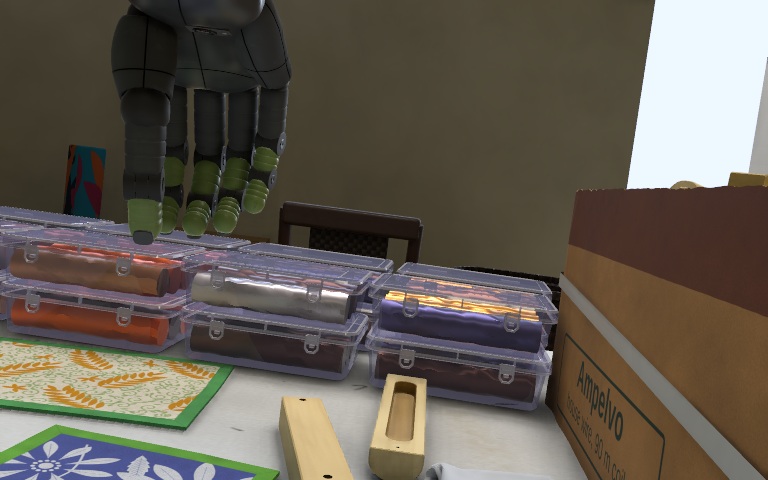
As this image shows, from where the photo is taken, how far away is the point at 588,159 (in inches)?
132.42

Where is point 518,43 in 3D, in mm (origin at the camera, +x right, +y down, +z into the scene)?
(630, -921, 3350)

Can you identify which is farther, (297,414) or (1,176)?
(1,176)

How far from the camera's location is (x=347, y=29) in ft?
11.145

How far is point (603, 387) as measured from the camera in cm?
49.8

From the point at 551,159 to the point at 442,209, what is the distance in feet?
1.850

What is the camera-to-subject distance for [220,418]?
21.29 inches

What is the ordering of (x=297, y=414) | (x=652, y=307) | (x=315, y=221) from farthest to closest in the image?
(x=315, y=221) > (x=297, y=414) > (x=652, y=307)

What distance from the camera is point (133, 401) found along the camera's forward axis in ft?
1.797

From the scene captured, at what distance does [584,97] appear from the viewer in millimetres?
3346

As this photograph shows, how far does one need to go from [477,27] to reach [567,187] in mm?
864

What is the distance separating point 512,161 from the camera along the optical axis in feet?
11.113

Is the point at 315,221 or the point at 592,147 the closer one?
the point at 315,221

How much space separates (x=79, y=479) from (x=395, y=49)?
3.165 meters

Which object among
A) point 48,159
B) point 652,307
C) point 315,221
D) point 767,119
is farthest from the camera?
point 767,119

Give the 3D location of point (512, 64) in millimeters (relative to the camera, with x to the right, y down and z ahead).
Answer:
(604, -824, 3358)

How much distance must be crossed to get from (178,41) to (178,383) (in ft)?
1.129

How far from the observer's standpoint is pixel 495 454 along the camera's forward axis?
0.539 meters

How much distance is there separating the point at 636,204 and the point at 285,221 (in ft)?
5.674

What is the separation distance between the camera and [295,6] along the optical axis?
3.406 m

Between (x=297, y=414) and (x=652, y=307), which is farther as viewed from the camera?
(x=297, y=414)

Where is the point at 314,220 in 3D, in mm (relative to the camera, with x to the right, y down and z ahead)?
(-208, -58, 2139)

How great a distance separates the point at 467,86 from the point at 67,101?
6.407 feet
